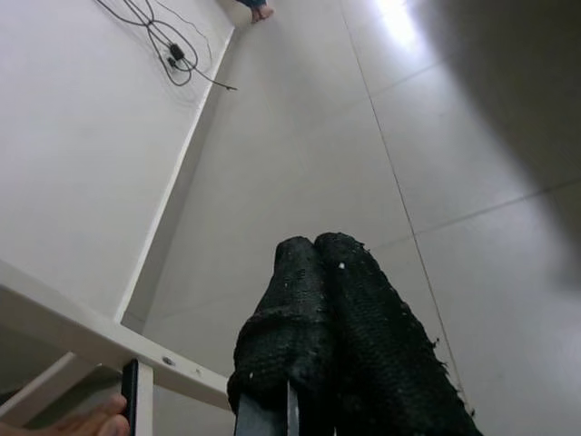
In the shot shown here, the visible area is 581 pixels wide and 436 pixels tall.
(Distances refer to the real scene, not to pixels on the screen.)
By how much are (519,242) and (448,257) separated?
114 millimetres

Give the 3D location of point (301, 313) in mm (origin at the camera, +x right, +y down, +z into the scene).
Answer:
(1, 16, 64)

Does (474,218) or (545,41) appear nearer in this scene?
(474,218)

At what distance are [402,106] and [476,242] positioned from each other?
0.49 meters

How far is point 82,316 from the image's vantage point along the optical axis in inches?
14.88

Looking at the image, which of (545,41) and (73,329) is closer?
(73,329)

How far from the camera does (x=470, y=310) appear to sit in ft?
1.92

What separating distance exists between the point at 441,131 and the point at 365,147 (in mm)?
190

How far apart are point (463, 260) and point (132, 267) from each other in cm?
83.3

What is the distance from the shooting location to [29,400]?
44.3 centimetres

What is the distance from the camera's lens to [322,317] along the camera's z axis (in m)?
0.06

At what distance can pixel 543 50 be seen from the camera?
0.88m

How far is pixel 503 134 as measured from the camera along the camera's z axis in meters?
0.80

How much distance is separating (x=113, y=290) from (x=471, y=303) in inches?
32.49

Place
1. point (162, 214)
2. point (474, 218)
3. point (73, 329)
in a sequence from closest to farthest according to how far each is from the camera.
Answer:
point (73, 329) → point (474, 218) → point (162, 214)

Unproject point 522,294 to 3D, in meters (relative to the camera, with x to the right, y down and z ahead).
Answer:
(0.345, 0.114, 0.561)

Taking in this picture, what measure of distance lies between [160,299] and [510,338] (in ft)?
2.69

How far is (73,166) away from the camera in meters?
0.95

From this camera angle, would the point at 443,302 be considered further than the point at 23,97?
No

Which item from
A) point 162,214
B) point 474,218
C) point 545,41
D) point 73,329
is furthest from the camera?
point 162,214

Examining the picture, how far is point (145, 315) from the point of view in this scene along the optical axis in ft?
3.21

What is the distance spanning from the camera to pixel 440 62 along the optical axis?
1.05 metres

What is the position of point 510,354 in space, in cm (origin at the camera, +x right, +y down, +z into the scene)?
(30.4, 19.1, 52.1)
